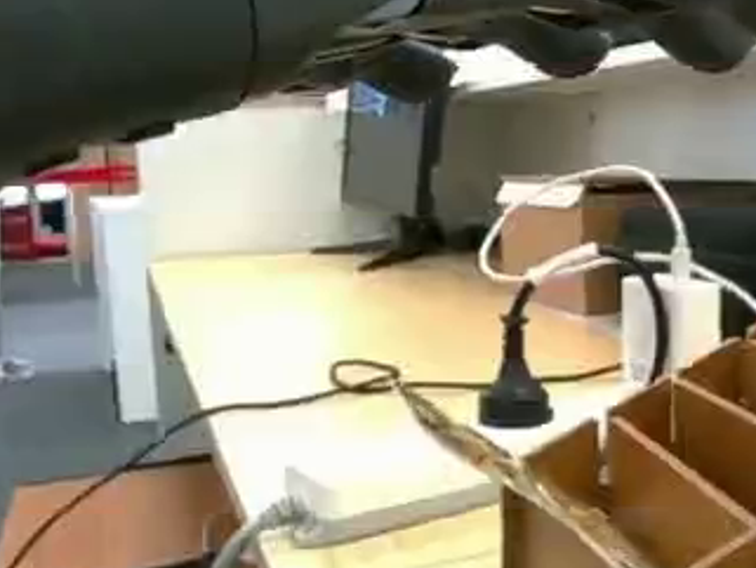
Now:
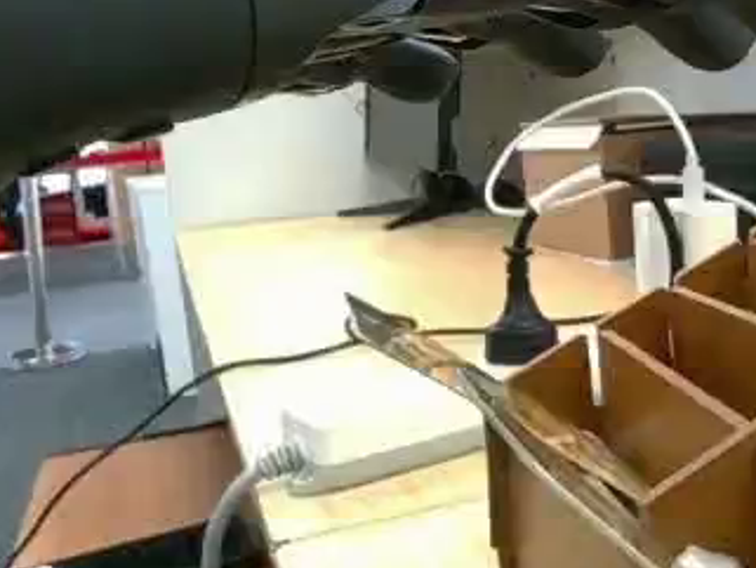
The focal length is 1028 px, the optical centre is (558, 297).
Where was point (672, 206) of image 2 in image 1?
[660, 282]
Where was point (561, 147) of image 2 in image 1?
[542, 204]
